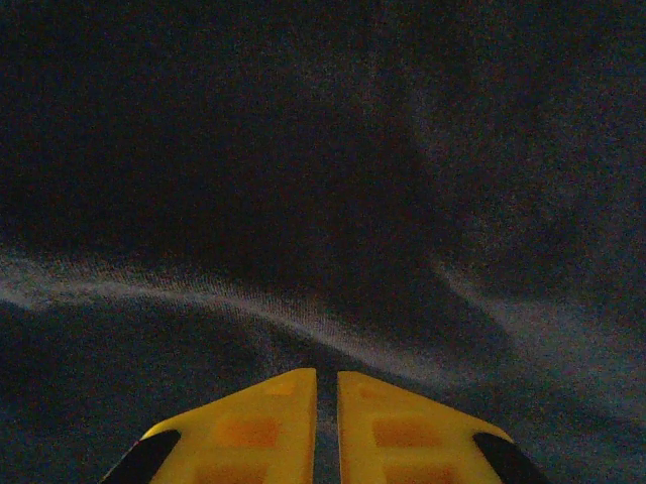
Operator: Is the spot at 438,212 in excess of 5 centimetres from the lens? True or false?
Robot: True
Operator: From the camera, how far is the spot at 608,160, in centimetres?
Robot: 11.5
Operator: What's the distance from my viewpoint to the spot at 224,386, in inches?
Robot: 4.2
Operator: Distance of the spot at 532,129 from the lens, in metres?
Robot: 0.106
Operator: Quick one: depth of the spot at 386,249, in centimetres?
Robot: 10.6
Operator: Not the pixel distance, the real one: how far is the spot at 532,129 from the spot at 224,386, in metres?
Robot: 0.107
